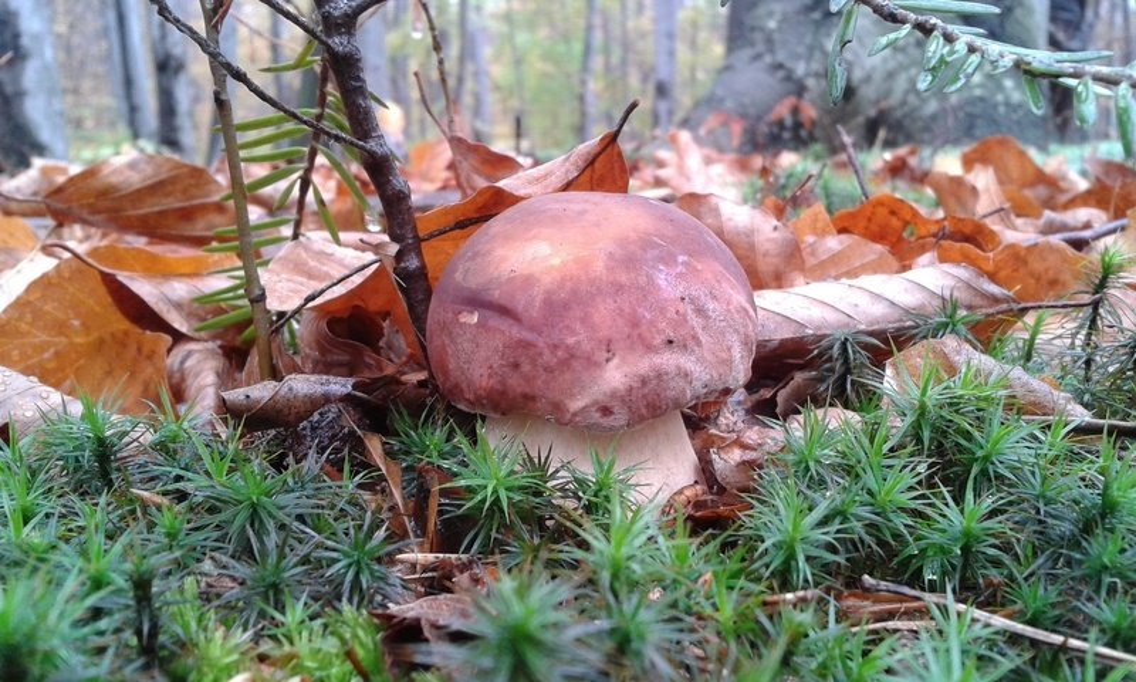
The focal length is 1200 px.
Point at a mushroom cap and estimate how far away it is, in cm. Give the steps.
Pixel: (591, 314)
Endpoints: (426, 323), (753, 306)
Size in the image = √((753 - 426)² + (323 - 306)²) = 327 px
Actual size ≈ 7.9 cm
Depth = focal length · actual size / size in the image = 1200 · 7.9 / 327 = 29.0 cm
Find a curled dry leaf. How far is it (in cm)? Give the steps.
Pixel: (859, 310)
Endpoints: (760, 336), (996, 284)
Size in the image = √((996 - 760)² + (336 - 284)²) = 242 px
Actual size ≈ 7.6 cm
Depth = focal length · actual size / size in the image = 1200 · 7.6 / 242 = 37.7 cm
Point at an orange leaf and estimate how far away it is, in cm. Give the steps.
Pixel: (144, 198)
Endpoints: (48, 192), (230, 205)
Size in the image = √((230 - 48)² + (205 - 192)²) = 182 px
Actual size ≈ 7.5 cm
Depth = focal length · actual size / size in the image = 1200 · 7.5 / 182 = 49.5 cm
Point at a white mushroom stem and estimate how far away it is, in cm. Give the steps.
Pixel: (628, 449)
Endpoints: (486, 426), (696, 463)
Size in the image = √((696 - 486)² + (463 - 426)²) = 213 px
Actual size ≈ 5.5 cm
Depth = focal length · actual size / size in the image = 1200 · 5.5 / 213 = 31.0 cm
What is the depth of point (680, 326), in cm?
28.9
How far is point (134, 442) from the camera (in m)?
0.309
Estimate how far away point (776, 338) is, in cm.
36.7
